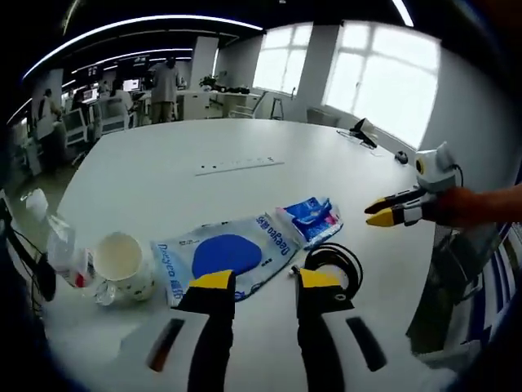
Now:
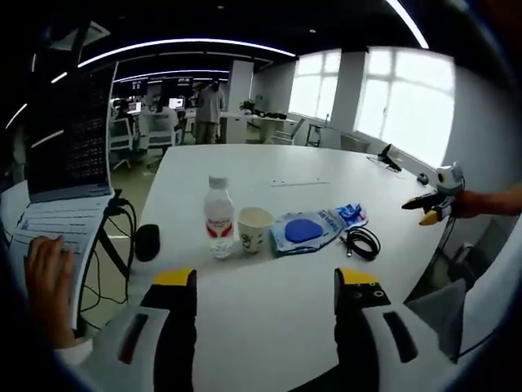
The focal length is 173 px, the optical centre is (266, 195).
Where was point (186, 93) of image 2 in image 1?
[144, 74]
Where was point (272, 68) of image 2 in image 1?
[238, 43]
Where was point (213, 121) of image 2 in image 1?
[168, 100]
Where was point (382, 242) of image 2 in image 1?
[364, 262]
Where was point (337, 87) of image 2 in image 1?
[305, 61]
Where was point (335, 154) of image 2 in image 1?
[298, 128]
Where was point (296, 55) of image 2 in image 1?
[263, 29]
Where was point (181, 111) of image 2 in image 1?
[137, 93]
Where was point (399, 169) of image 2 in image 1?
[374, 145]
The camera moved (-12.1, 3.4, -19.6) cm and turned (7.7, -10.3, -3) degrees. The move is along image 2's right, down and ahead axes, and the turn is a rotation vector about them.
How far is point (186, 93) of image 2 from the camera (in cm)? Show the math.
Same point in image 1: (144, 74)
Lens distortion: too large to triangulate
Depth by eye ≈ 254.1 cm
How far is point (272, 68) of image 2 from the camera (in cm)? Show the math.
Same point in image 1: (238, 43)
Lens distortion: too large to triangulate
Depth by eye ≈ 500.7 cm
